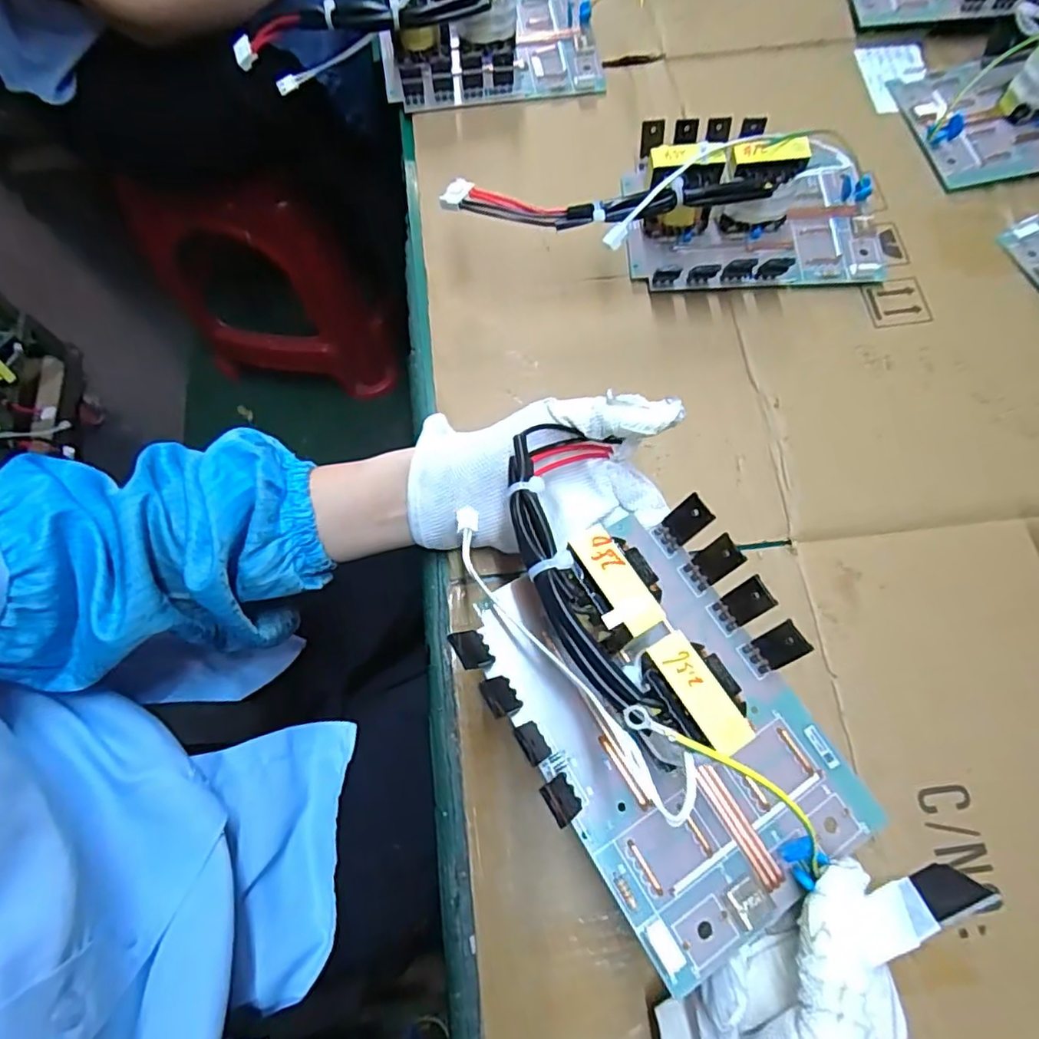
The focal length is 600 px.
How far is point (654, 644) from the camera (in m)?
0.21
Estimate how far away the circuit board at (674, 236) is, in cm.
38.9
